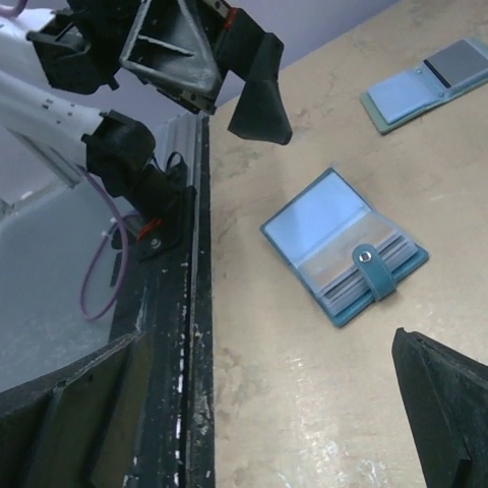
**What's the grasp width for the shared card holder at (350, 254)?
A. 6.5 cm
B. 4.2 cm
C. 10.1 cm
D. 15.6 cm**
C. 10.1 cm

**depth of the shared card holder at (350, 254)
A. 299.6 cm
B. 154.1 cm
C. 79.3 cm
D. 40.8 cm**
D. 40.8 cm

